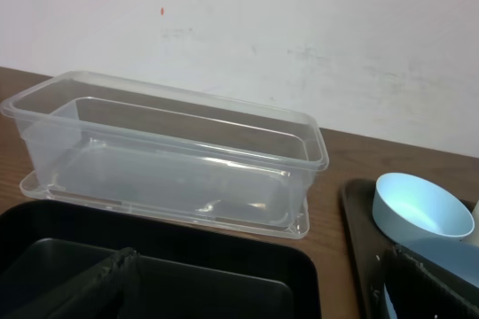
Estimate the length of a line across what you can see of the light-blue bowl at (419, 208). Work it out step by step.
Real size: about 11.5 cm
Edge pixels: (372, 207), (466, 207)
Size in the image = 466 - 372 = 94 px
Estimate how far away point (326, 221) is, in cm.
37.1
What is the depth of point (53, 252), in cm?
26.2
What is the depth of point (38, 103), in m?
0.306
